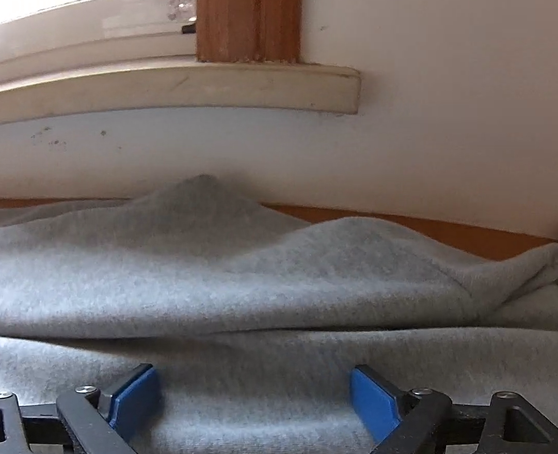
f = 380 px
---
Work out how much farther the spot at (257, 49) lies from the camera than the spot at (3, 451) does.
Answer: 19.8 centimetres
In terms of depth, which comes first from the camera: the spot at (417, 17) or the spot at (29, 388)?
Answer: The spot at (29, 388)
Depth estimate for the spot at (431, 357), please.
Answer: 13.6 centimetres
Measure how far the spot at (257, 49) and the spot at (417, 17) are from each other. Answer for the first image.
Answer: 11.6 centimetres
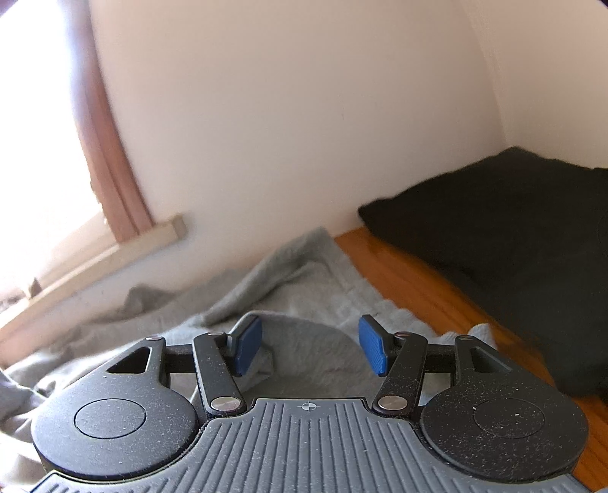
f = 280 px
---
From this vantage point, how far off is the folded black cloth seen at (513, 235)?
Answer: 21.0 centimetres
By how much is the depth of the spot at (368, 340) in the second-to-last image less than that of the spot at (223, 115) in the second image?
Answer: 17.6 centimetres
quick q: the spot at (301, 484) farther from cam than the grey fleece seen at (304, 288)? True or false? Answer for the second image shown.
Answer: False
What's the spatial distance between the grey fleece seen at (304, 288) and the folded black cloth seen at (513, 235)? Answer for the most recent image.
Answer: 20.8 centimetres
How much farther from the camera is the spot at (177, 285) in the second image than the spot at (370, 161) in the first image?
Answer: 8.9 centimetres
